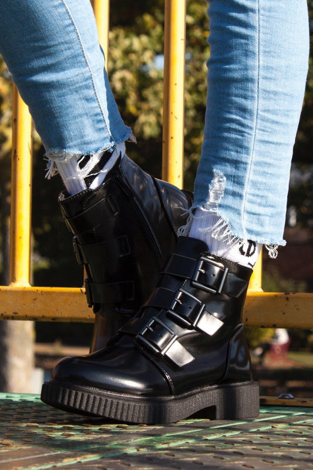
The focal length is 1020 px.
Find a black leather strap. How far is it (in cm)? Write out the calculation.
Pixel: (206, 274)
Endpoints: (168, 261), (245, 288)
Size in the image = sqrt((245 - 168)**2 + (288 - 261)**2) = 82 px
True size ~ 9.9 cm
Distance from the camera = focal length * true size / size in the image = 1020 * 9.9 / 82 = 123.1 cm
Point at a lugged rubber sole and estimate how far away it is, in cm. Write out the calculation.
Pixel: (155, 406)
Endpoints: (42, 399), (259, 405)
Size in the image = sqrt((259 - 42)**2 + (405 - 399)**2) = 217 px
True size ~ 25.2 cm
Distance from the camera = focal length * true size / size in the image = 1020 * 25.2 / 217 = 118.5 cm
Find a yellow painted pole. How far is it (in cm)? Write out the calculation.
Pixel: (20, 192)
Endpoints: (14, 86), (20, 284)
Size in the image = sqrt((20 - 14)**2 + (284 - 86)**2) = 198 px
True size ~ 32.2 cm
Distance from the camera = focal length * true size / size in the image = 1020 * 32.2 / 198 = 165.9 cm
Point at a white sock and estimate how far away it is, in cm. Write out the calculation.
Pixel: (85, 168)
Endpoints: (48, 178), (124, 154)
Size in the image = sqrt((124 - 48)**2 + (178 - 154)**2) = 80 px
True size ~ 10.1 cm
Distance from the camera = focal length * true size / size in the image = 1020 * 10.1 / 80 = 128.8 cm
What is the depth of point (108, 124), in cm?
129.4
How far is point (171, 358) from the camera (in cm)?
121.8
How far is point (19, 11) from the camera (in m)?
1.240
